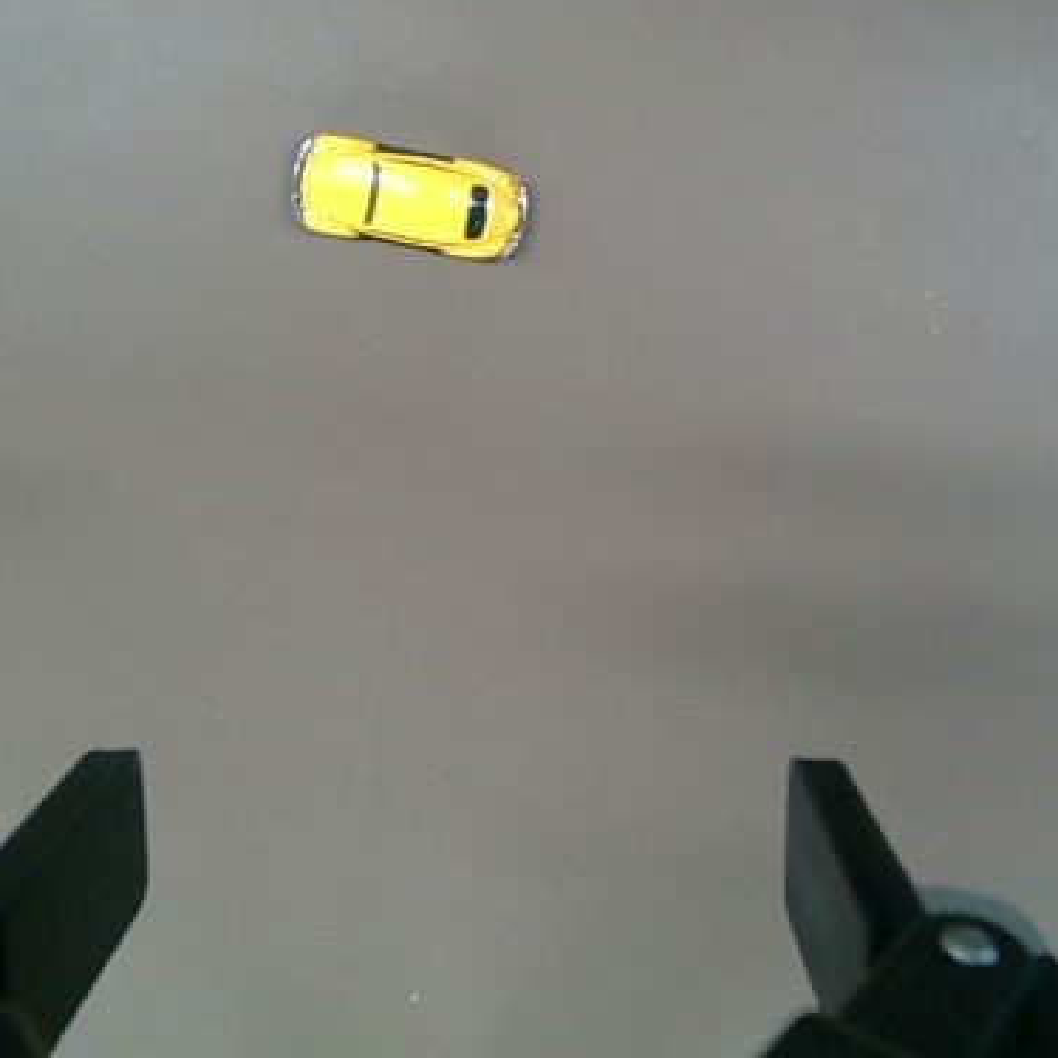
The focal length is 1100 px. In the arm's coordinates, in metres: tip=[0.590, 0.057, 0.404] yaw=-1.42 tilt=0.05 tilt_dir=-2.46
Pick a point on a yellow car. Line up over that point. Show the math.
Yellow car: at (360, 188)
Spot straight below the gripper: (499, 374)
Gap right in the image: about -0.064 m
Gap up in the image: about 0.095 m
Image right, in the arm's axes = (cos(yaw), sin(yaw)) = (cos(-1.42), sin(-1.42)) = (0.150, -0.989)
Image up, in the arm's axes = (-sin(yaw), cos(yaw)) = (0.989, 0.150)
Move = gap right * image right + gap up * image up = -0.064 * (0.150, -0.989) + 0.095 * (0.989, 0.150) = (0.084, 0.078) m
New position = tip + move = (0.590, 0.057) + (0.084, 0.078) = (0.674, 0.135) m
Distance to move = sqrt(0.084^2 + 0.078^2) = 0.115 m
Already lined up (within 0.02 m)? 0.115 >= 0.02, so no
